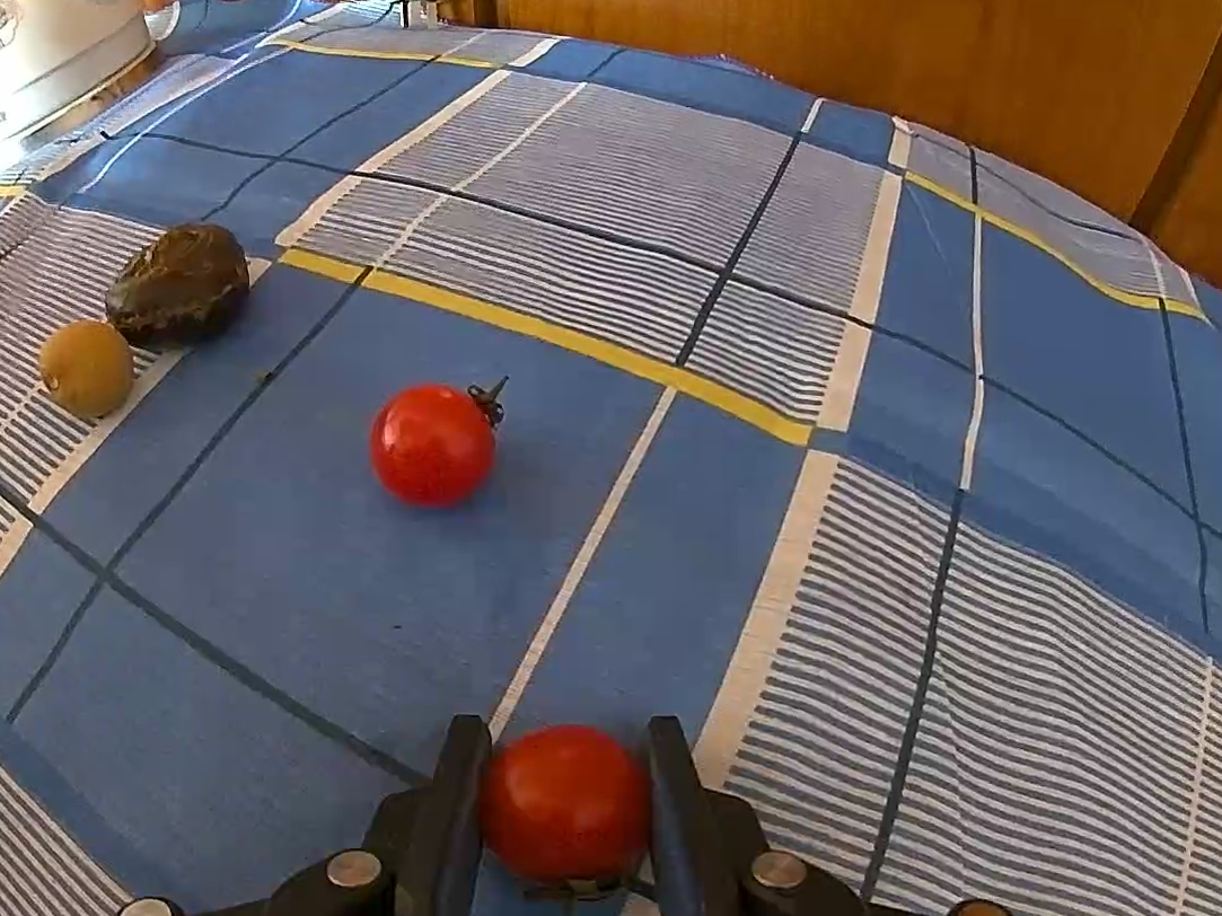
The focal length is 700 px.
- So in this shot, is the small yellowish fruit at x=85, y=363 right or left of the small red cherry tomato at x=430, y=434?
A: left
B: right
- A
- If the gripper fingers can only open to 0.4 inches, is the small red cherry tomato at x=430, y=434 too wide to fit between them?
A: Yes
B: No
- A
